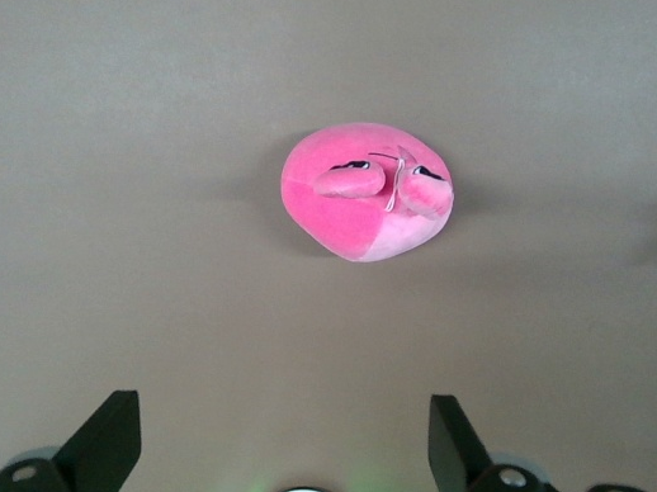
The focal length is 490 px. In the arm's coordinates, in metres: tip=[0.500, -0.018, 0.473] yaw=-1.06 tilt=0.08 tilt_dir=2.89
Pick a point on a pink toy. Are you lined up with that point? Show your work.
Pink toy: pixel (367, 189)
Where the gripper would land: (326, 248)
Error right in the picture ≈ 0.039 m
Error up in the picture ≈ 0.065 m
Picture right, in the arm's axes = (cos(yaw), sin(yaw)) = (cos(-1.06), sin(-1.06)) = (0.489, -0.872)
Picture up, in the arm's axes = (-sin(yaw), cos(yaw)) = (0.872, 0.489)
Move = error right × picture right + error up × picture up = 0.039 × (0.489, -0.872) + 0.065 × (0.872, 0.489) = (0.076, -0.002) m
Target = tip + move = (0.500, -0.018) + (0.076, -0.002) = (0.576, -0.020) m
Length of the move = √(0.076² + (-0.002)²) = 0.076 m
Lined up (within 0.02 m)? 0.076 ≥ 0.02, so no
